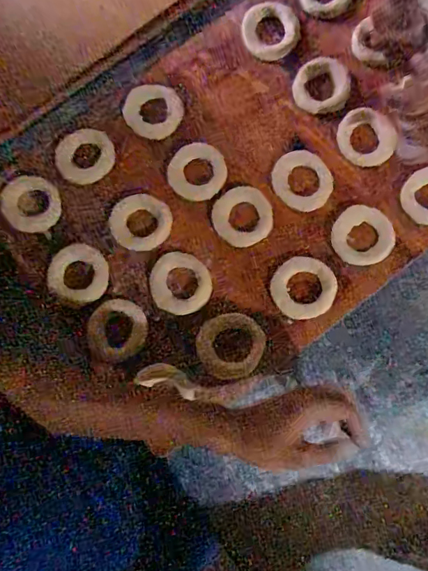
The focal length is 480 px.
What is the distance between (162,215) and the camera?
61.6 centimetres

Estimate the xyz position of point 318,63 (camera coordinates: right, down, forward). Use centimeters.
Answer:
(13.5, -28.1, 63.0)

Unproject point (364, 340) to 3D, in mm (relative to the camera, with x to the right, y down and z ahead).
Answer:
(175, 64, 539)

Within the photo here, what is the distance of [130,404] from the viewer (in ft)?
1.808

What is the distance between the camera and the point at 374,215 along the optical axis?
0.584 m

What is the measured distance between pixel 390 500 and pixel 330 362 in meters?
0.165

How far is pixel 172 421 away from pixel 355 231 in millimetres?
316

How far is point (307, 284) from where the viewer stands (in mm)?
565

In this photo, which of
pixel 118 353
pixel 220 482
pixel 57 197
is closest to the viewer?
pixel 220 482

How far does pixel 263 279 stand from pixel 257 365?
0.106 meters

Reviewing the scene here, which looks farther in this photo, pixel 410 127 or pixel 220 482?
pixel 410 127

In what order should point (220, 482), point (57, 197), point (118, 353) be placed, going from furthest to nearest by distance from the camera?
point (57, 197) → point (118, 353) → point (220, 482)

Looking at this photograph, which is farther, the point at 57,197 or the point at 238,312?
the point at 57,197

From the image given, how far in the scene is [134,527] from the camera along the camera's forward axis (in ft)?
1.615

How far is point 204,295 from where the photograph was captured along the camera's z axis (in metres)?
0.591

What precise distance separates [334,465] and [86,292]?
0.359 m

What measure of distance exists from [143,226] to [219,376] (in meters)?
0.212

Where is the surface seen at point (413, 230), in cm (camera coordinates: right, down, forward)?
(24.7, -6.8, 57.9)

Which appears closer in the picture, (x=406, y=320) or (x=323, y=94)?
(x=406, y=320)

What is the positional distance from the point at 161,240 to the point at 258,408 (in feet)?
0.791

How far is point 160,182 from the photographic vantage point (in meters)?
0.632

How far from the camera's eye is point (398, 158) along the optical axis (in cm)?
59.7

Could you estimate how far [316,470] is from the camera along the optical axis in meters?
0.515
